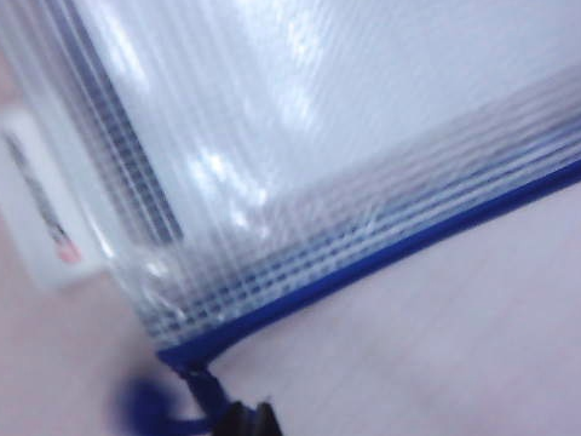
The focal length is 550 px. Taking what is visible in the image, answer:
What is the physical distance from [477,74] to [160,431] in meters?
0.119

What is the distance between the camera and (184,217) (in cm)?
13.0

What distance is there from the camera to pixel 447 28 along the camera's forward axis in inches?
4.98

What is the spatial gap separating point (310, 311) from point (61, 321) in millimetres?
62

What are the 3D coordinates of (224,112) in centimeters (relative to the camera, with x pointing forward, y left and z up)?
(12.8, 1.5, 2.5)

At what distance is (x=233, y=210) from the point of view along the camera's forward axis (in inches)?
5.16

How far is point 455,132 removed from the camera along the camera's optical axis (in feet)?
0.435

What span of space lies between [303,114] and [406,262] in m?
0.046

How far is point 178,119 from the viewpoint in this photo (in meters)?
0.128

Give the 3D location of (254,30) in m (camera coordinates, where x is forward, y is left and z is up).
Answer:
(0.125, 0.008, 0.043)

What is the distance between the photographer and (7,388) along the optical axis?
142 millimetres

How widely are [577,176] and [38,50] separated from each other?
13.2 centimetres

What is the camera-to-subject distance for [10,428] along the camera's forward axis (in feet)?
0.472

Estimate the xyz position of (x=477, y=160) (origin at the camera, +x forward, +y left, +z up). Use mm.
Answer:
(134, -46, 14)

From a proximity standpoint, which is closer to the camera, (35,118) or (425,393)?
(35,118)

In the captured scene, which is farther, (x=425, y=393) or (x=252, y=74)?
(x=425, y=393)

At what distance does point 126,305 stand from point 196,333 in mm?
19

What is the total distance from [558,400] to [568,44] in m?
0.094

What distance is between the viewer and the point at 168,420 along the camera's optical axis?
0.142m

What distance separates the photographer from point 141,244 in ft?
0.430
